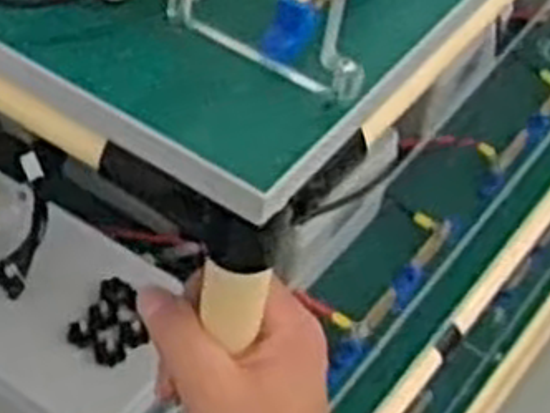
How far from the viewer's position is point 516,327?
1745mm

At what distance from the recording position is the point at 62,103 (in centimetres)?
50.8

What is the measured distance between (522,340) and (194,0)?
1341 mm

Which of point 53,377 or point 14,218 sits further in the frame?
point 14,218

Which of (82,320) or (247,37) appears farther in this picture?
(82,320)

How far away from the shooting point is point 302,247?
1.019m

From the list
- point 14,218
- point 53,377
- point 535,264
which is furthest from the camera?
point 535,264

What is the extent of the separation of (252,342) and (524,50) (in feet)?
2.914

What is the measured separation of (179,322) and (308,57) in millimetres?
130

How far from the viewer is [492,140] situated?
122.1 cm

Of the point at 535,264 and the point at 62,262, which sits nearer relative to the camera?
the point at 62,262

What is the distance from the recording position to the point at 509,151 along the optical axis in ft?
4.014

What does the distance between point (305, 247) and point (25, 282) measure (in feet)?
0.803

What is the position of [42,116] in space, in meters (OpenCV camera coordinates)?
(-0.099, -0.038, 0.519)

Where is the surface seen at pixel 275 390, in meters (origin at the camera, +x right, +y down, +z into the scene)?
(0.000, 0.081, 0.541)

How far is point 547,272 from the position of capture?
1.788 m

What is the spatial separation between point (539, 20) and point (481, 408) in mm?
592

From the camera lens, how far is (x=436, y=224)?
3.725 ft

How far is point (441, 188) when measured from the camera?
121.3cm

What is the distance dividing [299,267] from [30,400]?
277mm

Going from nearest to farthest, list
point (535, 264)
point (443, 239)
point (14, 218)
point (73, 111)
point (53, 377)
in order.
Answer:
point (73, 111) → point (53, 377) → point (14, 218) → point (443, 239) → point (535, 264)

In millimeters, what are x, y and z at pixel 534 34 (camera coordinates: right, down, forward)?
(278, -186, 1375)

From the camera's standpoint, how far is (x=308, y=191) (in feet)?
1.675
